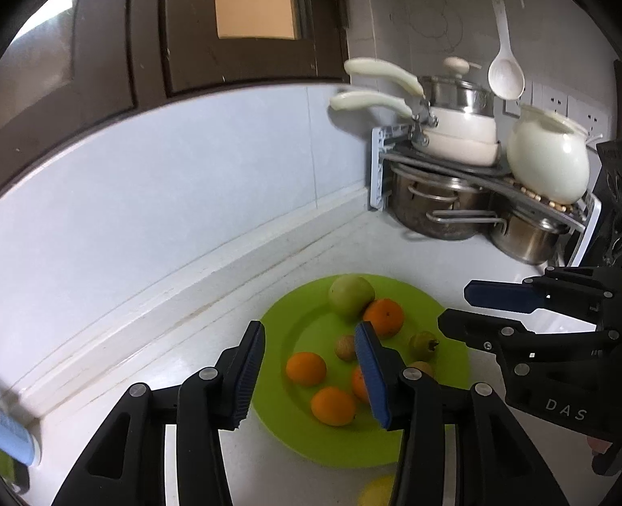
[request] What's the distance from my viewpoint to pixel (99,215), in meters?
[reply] 0.182 meters
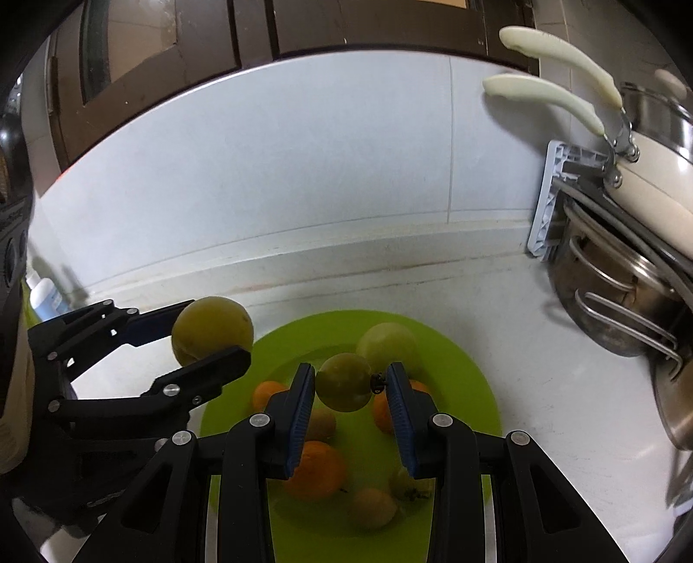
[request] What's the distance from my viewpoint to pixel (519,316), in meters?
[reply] 0.243 meters
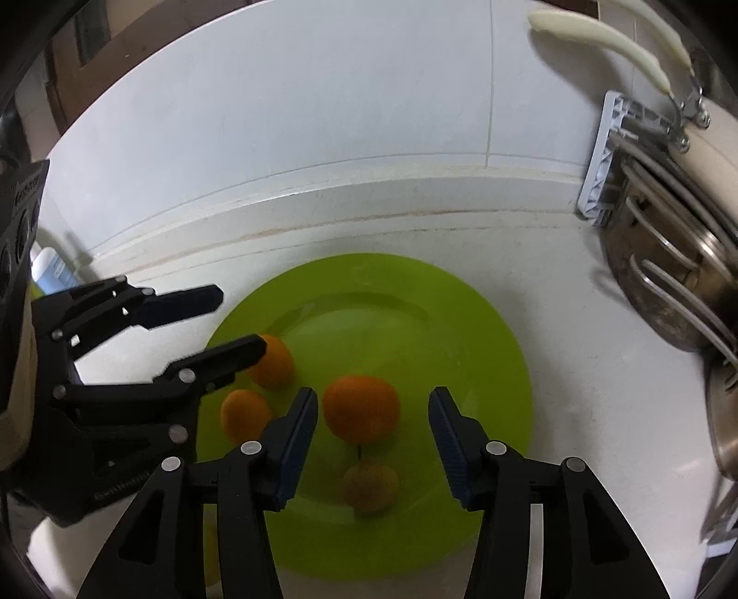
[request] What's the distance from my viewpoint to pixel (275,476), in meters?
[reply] 0.068 meters
